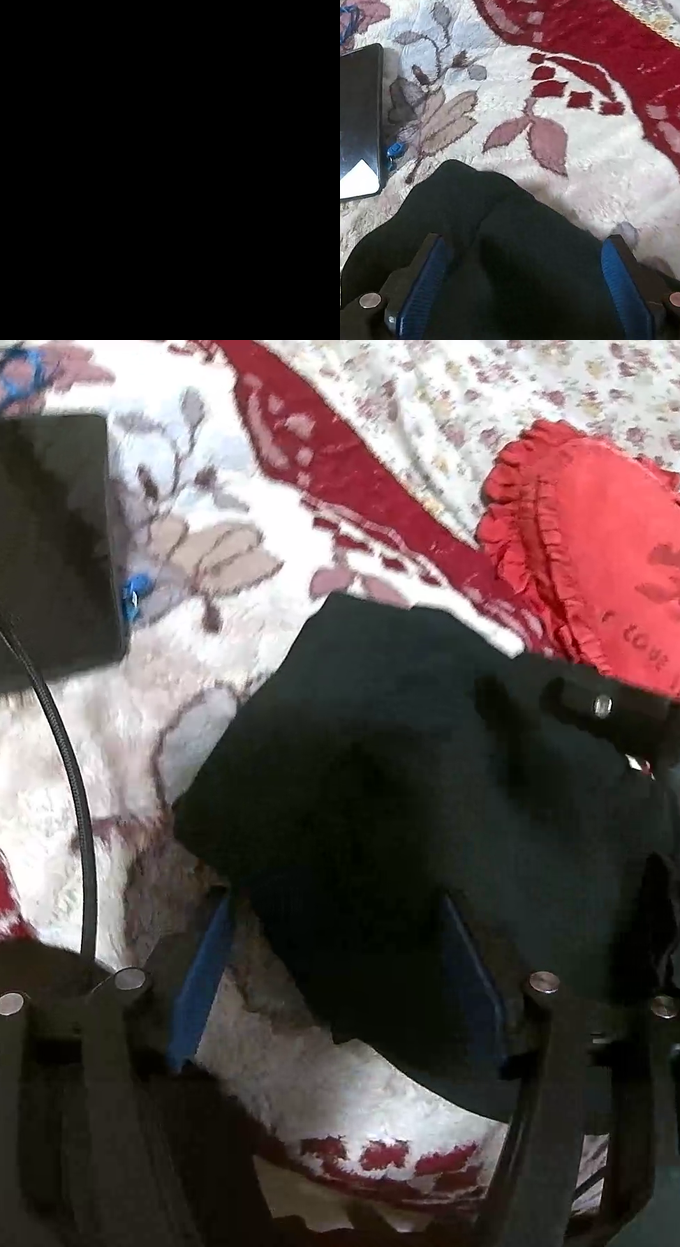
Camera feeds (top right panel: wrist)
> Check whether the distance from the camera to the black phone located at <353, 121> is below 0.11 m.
no
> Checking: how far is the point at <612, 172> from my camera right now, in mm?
The camera is 191 mm from the point at <612, 172>.
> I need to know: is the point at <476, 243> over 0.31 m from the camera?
no
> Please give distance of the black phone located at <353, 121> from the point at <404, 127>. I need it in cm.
Roughly 5.4 cm in a straight line.
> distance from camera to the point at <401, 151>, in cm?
Its depth is about 26.4 cm.
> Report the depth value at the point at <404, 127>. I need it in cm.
It's about 28.6 cm away.
